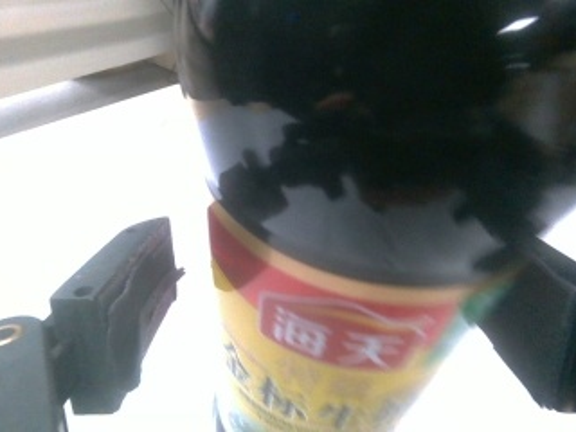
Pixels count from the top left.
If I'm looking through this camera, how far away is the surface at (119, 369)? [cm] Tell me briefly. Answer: The range from the camera to the surface at (119, 369) is 7 centimeters.
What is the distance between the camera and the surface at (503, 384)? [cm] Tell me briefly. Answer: Looking through the camera, the surface at (503, 384) is about 19 centimeters away.
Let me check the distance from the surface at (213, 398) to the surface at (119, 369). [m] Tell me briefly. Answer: The distance of the surface at (213, 398) from the surface at (119, 369) is about 0.11 meters.
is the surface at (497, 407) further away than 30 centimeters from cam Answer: No.
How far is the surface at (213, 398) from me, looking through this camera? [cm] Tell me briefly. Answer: The distance from the camera to the surface at (213, 398) is 17 centimeters.
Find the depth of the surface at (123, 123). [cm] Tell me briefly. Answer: The depth of the surface at (123, 123) is 37 centimeters.
